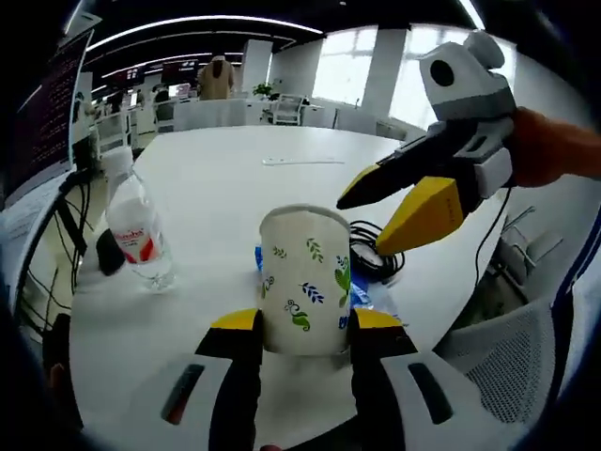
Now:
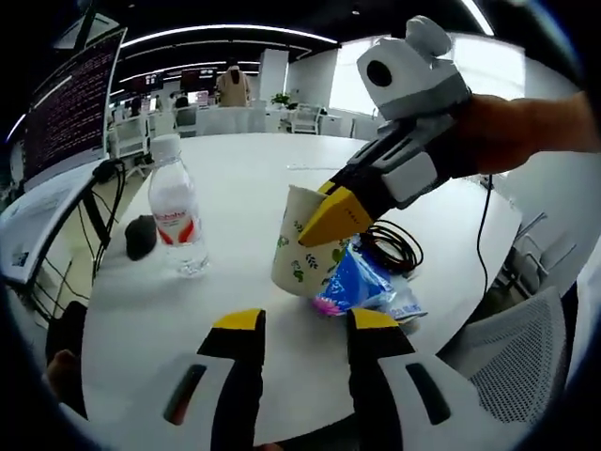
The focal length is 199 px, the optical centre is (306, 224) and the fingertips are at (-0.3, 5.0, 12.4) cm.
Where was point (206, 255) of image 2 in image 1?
[172, 269]
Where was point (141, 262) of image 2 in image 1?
[113, 278]
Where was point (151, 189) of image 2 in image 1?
[108, 207]
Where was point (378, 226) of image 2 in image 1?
[357, 228]
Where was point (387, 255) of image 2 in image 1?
[363, 260]
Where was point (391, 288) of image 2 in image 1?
[367, 299]
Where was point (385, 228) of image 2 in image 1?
[364, 229]
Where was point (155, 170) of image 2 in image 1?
[109, 186]
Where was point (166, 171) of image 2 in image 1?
[120, 187]
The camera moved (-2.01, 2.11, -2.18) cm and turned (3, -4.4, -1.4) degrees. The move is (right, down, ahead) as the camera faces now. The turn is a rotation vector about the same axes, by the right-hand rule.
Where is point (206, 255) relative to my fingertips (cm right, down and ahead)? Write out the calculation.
Same point in image 1: (172, 269)
Lens distortion: too large to triangulate
Estimated depth ≈ 22.8 cm
Right of the camera ≈ -12.8 cm
Down from the camera ≈ 4.0 cm
Offset = (right, down, depth) - fingertips = (-12.8, 4.0, 22.8) - (-0.3, 5.0, 12.4) = (-12.5, -1.0, 10.4) cm
Between the fingers? no
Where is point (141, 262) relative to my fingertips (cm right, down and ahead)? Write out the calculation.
Same point in image 1: (113, 278)
Lens distortion: too large to triangulate
Estimated depth ≈ 21.8 cm
Right of the camera ≈ -25.0 cm
Down from the camera ≈ 5.8 cm
Offset = (right, down, depth) - fingertips = (-25.0, 5.8, 21.8) - (-0.3, 5.0, 12.4) = (-24.7, 0.8, 9.4) cm
Between the fingers? no
